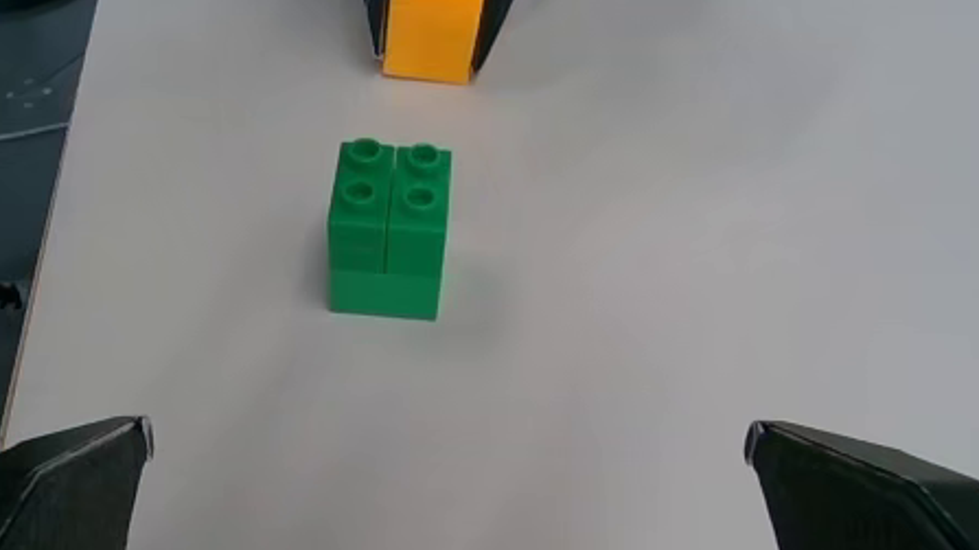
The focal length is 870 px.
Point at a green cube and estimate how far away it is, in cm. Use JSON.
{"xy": [358, 213], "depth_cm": 21.6}
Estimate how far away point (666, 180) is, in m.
0.28
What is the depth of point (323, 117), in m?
0.29
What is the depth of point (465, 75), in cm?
30.1
